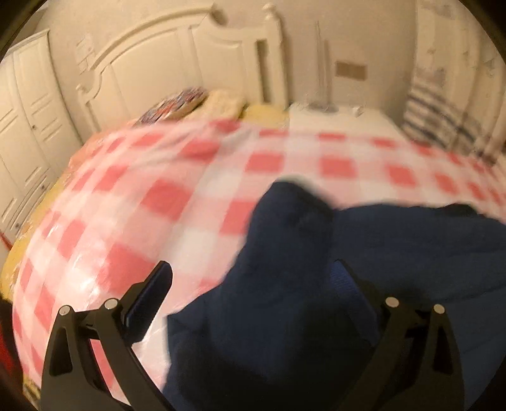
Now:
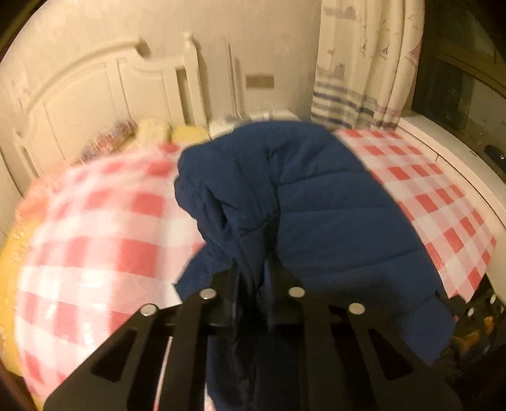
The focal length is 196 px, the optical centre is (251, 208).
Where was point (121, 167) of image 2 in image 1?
[156, 141]
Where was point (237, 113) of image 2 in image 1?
[323, 102]
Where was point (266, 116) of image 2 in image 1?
[355, 111]
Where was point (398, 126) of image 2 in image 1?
[496, 162]
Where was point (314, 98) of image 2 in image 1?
[409, 102]
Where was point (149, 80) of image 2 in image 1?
[225, 50]
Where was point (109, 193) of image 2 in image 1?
[125, 173]
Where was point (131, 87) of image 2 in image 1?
[204, 55]
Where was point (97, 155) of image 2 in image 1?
[155, 120]
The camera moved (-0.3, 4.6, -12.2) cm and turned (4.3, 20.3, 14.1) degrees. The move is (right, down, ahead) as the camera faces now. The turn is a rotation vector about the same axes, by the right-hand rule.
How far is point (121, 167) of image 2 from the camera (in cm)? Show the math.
Same point in image 1: (156, 141)
Lens distortion: too large to triangulate
Estimated depth: about 34.6 cm
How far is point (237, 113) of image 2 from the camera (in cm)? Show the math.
Same point in image 1: (323, 102)
Lens distortion: too large to triangulate
Estimated depth: about 105.1 cm
